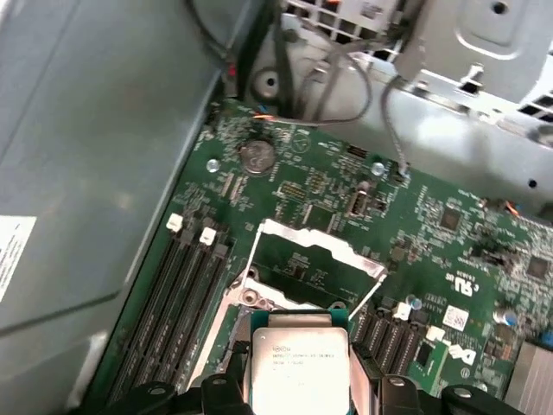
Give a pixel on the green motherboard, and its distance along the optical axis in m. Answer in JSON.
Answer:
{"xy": [285, 186], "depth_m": 0.210}

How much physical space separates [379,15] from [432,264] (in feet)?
0.478

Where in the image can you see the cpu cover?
(323, 239)

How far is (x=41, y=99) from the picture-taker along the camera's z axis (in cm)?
9.1

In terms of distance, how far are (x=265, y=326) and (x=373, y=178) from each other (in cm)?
11.2

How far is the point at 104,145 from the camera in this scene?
0.128 meters

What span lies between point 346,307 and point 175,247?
0.107m

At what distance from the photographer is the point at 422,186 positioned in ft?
0.686

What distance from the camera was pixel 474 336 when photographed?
201 millimetres

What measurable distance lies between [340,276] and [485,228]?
3.67 inches

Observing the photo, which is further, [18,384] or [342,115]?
[342,115]

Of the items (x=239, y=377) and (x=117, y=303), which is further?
(x=117, y=303)

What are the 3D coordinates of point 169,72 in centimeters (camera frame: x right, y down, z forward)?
(-4.8, -6.3, 15.4)

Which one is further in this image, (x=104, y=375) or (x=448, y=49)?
(x=104, y=375)

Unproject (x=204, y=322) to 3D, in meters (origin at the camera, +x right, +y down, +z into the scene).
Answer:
(-0.042, 0.065, 0.202)

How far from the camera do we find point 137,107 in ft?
0.460

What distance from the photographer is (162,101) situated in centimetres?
15.9

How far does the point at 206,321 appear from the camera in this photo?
0.663 feet

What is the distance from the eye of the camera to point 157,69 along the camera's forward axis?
14.3cm
